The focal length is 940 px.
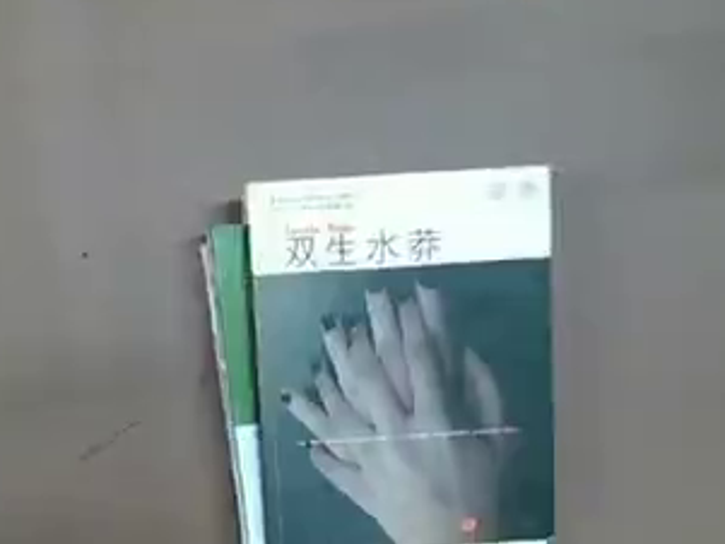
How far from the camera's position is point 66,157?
542 millimetres

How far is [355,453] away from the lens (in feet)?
1.72

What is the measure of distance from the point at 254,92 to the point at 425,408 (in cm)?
21.1

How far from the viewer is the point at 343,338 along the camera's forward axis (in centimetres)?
51.9

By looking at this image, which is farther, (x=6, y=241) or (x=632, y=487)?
(x=632, y=487)

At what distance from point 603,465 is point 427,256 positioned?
0.19 meters

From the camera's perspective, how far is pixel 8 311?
1.752 feet

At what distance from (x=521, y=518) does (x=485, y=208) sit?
0.579 feet

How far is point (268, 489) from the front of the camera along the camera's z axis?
514 mm

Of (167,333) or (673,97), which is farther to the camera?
(673,97)

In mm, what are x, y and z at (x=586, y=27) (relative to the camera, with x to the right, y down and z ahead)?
(132, -145, 601)

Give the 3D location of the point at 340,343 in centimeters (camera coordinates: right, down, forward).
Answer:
(-1.3, 4.0, 51.9)

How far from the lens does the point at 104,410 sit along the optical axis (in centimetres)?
54.5

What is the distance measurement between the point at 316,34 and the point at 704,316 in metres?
0.30

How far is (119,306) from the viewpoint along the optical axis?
0.55 meters

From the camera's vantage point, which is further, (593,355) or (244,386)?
(593,355)

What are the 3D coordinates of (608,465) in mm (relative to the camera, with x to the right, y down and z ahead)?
(153, 123, 604)

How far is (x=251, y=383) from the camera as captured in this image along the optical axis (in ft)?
1.71

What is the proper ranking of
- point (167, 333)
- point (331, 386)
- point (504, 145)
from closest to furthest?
point (331, 386)
point (167, 333)
point (504, 145)

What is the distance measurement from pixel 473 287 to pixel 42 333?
0.25 m

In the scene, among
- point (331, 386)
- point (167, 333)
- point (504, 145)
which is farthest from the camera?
point (504, 145)

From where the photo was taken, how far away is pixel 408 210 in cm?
52.0

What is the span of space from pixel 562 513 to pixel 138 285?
11.86 inches
